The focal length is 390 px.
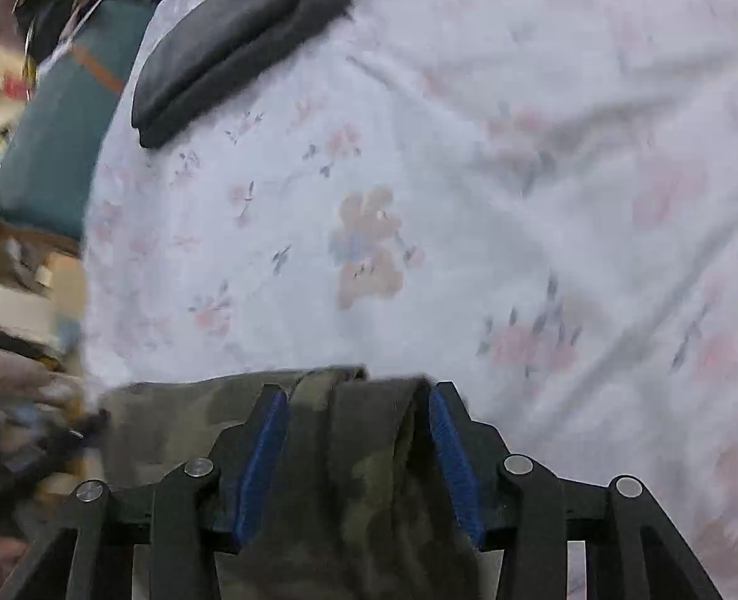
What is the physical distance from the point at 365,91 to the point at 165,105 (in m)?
0.26

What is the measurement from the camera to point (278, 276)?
271 millimetres

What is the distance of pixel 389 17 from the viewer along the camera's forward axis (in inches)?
10.38

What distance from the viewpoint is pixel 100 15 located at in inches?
23.29

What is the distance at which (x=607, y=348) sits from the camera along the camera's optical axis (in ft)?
0.48

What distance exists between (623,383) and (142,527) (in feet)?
0.58

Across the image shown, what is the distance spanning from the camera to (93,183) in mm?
507

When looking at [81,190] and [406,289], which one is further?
[81,190]

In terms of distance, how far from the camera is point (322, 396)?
0.15m

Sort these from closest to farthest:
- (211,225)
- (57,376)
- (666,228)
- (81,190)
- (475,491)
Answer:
(475,491) → (666,228) → (211,225) → (81,190) → (57,376)

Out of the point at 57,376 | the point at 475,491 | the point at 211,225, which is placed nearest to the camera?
the point at 475,491

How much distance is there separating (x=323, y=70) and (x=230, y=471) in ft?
1.08

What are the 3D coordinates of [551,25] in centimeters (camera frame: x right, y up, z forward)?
(12.1, 17.7, 18.2)

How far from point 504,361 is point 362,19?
0.31m

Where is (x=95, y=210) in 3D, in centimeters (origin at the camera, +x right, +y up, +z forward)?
(-42.1, 13.8, 47.3)

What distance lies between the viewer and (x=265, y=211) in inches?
11.66

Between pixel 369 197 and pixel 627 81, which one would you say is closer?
pixel 627 81

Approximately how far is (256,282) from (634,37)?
0.32 m

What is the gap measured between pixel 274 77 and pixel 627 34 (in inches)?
12.65

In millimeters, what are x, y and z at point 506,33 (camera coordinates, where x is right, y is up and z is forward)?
(94, 178, 200)

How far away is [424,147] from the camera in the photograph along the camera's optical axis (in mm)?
225

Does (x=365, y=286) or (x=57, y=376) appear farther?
(x=57, y=376)

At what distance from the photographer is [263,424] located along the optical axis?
0.10 m
